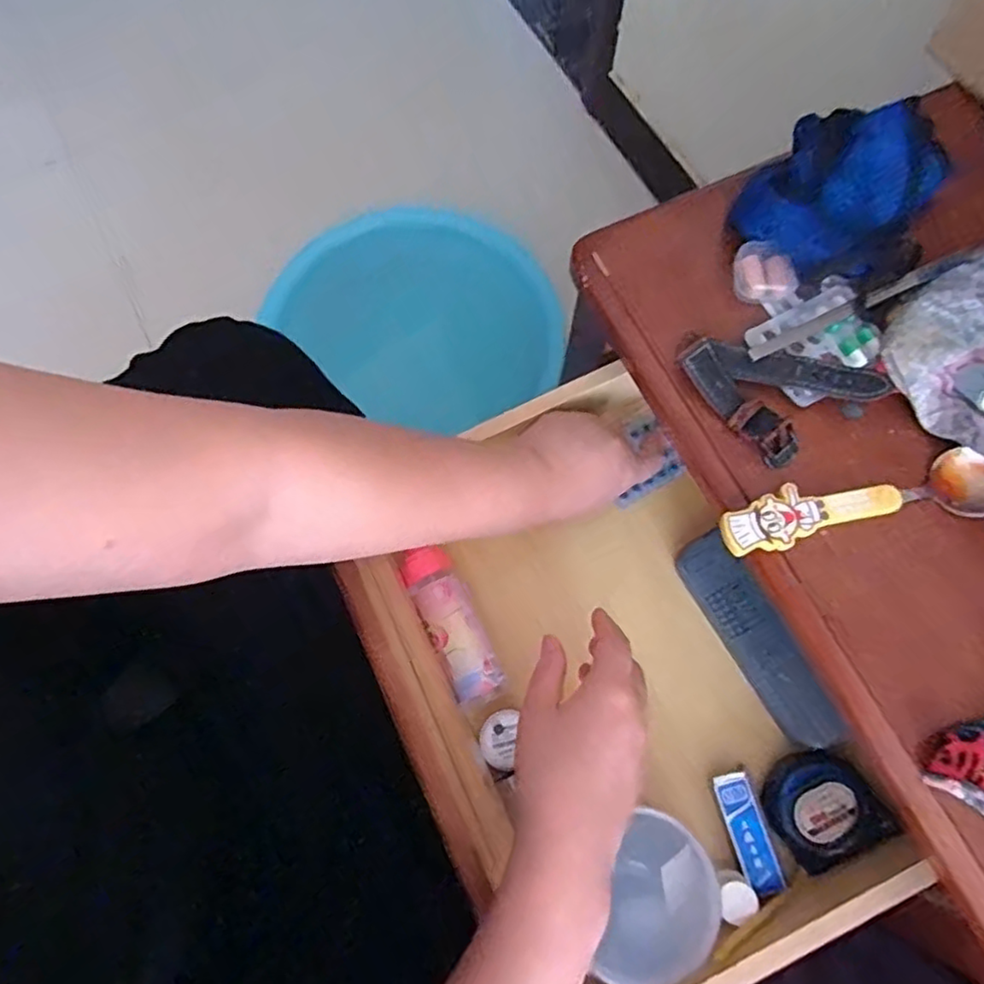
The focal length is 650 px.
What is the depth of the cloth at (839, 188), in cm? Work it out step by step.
Endpoints: (726, 217), (950, 174)
Real size ≈ 13.2 cm
Size in pixels = √((950 - 726)² + (217 - 174)²) = 228 px
Depth = focal length · real size / size in pixels = 650 · 13.2 / 228 = 37.6 cm
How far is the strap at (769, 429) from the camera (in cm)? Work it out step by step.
Endpoints: (683, 350), (893, 392)
Real size ≈ 12.3 cm
Size in pixels = √((893 - 683)² + (392 - 350)²) = 214 px
Depth = focal length · real size / size in pixels = 650 · 12.3 / 214 = 37.4 cm
